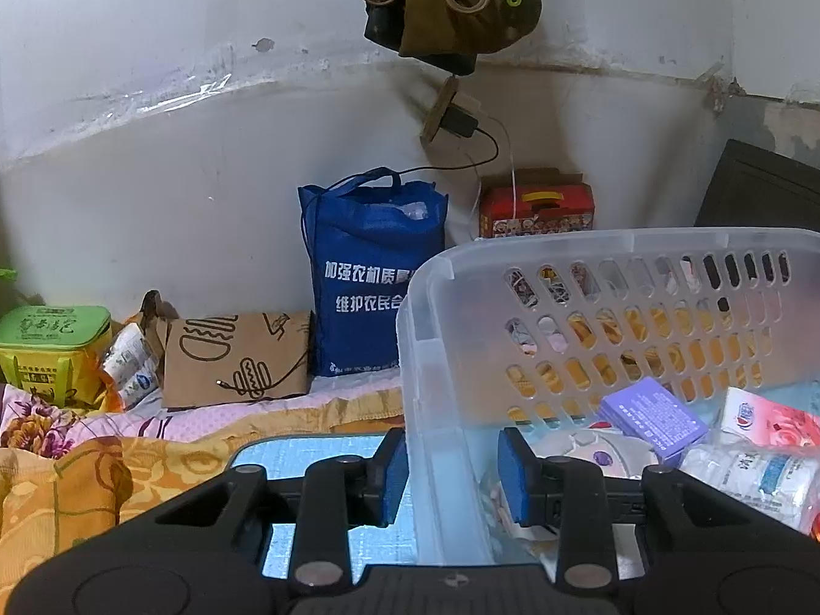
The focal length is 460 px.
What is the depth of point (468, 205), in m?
0.902
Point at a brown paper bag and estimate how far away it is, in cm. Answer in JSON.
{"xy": [253, 355], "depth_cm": 79.3}
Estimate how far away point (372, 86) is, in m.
0.715
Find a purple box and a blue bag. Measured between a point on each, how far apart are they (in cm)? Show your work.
Purple box: pixel (647, 413), depth: about 20.5 cm
Blue bag: pixel (365, 247), depth: about 73.1 cm
Gap across the image: about 30.4 cm
Depth gap = 73.1 - 20.5 = 52.6 cm
Distance = sqrt(gap across the image^2 + depth gap^2) = sqrt(30.4^2 + 52.6^2) = 60.8 cm
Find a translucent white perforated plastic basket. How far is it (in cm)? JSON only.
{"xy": [511, 330], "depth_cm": 21.0}
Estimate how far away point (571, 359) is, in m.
0.224
